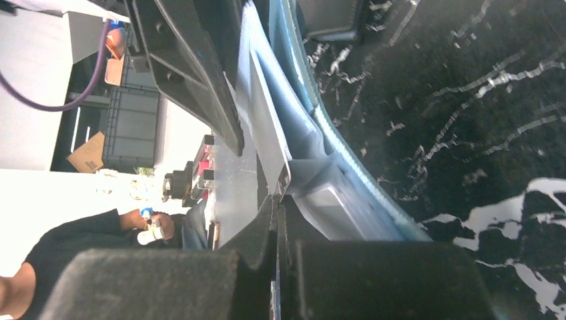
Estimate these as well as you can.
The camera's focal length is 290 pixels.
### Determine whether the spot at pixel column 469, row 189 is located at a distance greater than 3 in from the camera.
Yes.

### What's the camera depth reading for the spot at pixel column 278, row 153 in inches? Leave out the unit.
5.4

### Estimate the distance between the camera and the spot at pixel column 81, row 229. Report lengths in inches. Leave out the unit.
42.1

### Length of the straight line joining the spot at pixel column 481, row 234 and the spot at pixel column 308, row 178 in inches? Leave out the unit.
3.6

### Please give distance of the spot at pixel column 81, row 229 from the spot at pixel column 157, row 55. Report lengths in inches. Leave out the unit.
46.3

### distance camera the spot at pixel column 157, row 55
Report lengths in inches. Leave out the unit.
6.4

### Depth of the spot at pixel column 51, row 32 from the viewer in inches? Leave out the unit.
96.9

